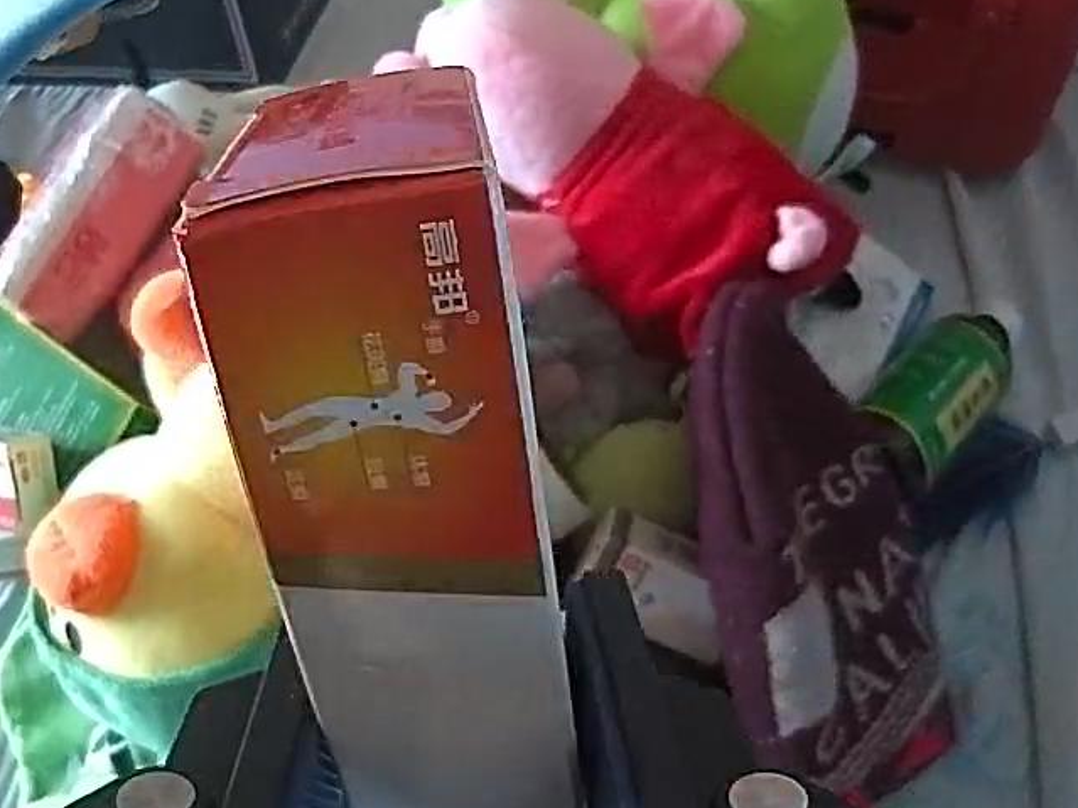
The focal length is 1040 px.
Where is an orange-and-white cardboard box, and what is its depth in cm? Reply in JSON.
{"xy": [346, 252], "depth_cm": 7.4}
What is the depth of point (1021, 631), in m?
0.393
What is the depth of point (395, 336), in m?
0.077
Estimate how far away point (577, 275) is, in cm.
40.9
